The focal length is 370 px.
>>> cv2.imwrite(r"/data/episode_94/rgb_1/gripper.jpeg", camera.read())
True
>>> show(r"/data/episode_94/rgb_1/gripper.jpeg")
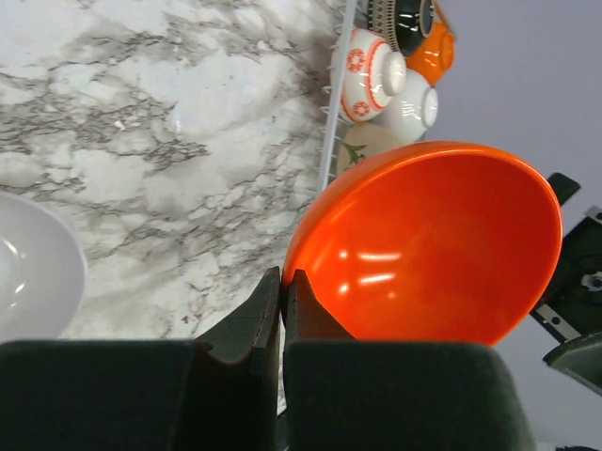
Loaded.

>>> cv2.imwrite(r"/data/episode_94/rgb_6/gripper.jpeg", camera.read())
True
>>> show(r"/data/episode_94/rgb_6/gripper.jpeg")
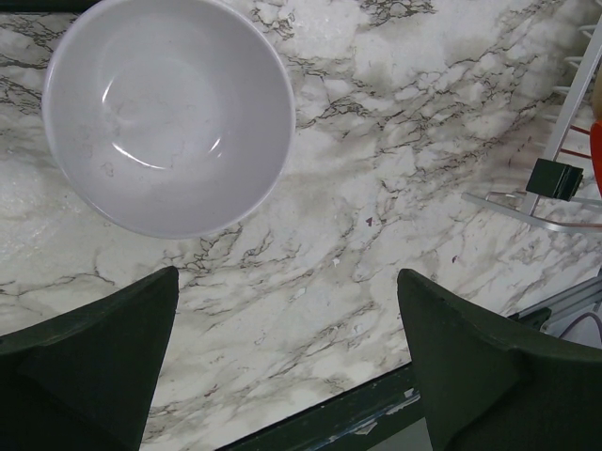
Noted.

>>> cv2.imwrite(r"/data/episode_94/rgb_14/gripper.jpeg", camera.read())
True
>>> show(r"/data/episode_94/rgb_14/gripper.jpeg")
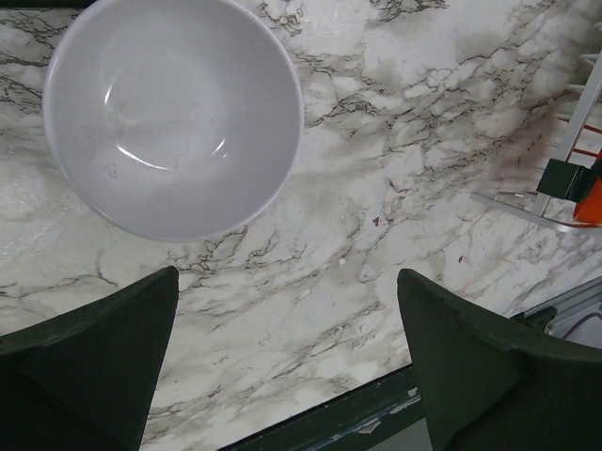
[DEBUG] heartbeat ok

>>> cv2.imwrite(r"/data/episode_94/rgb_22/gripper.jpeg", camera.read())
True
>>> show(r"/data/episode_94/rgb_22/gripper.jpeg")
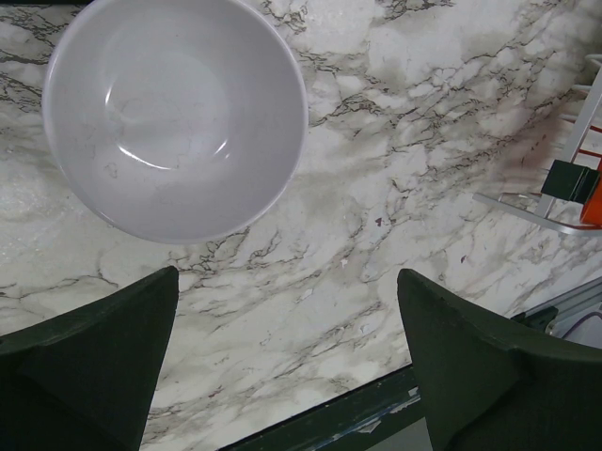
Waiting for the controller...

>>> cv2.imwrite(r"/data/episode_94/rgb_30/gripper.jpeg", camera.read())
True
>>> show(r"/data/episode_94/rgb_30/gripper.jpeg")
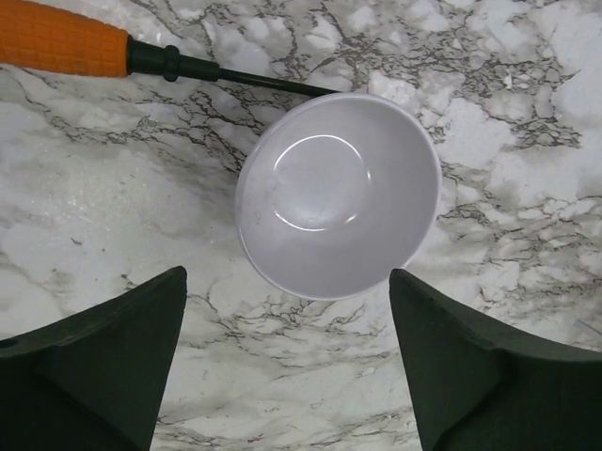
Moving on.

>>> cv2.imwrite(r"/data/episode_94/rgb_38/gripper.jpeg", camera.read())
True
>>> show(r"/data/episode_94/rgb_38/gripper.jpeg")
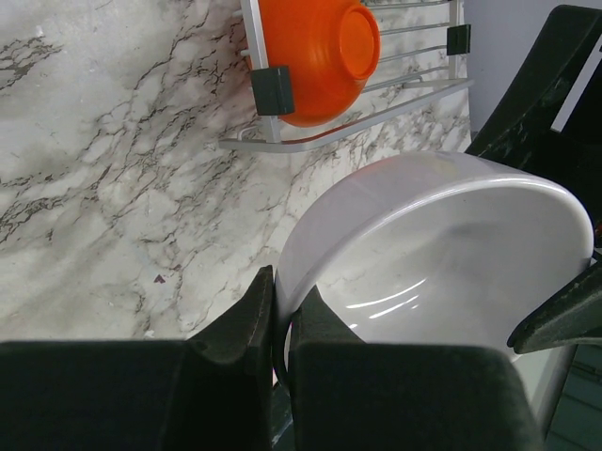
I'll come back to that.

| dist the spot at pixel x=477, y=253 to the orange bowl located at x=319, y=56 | 7 inches |
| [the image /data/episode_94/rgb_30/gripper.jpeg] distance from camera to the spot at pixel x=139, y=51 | 7 inches |
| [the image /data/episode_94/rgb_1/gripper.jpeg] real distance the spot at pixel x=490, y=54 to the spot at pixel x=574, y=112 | 7 inches |
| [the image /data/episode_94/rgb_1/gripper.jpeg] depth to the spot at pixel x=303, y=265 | 6 inches |
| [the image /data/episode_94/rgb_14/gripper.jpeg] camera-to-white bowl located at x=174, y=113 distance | 8 inches |
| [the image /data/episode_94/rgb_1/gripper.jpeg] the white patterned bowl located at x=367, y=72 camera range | 17 inches |
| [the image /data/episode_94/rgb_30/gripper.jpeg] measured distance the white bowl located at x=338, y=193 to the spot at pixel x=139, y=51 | 5 inches |
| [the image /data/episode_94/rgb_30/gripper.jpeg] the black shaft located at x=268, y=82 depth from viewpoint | 8 inches |
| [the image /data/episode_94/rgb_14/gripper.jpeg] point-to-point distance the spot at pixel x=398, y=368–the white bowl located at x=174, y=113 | 15 inches |
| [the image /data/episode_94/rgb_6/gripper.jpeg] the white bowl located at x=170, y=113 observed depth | 8 inches |
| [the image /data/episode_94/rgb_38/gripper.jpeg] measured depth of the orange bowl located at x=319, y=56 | 10 inches |
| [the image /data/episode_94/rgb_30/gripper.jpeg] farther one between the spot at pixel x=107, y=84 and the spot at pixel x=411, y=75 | the spot at pixel x=411, y=75 |
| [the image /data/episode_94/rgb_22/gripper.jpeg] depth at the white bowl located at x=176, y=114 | 8 inches |
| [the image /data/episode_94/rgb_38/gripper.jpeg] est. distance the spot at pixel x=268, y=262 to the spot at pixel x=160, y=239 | 5 inches |
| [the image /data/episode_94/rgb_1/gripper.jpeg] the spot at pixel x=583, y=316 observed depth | 11 inches |
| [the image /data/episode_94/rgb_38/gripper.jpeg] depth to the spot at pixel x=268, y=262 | 15 inches |
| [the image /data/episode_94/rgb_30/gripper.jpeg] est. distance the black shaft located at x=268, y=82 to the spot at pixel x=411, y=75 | 4 inches |
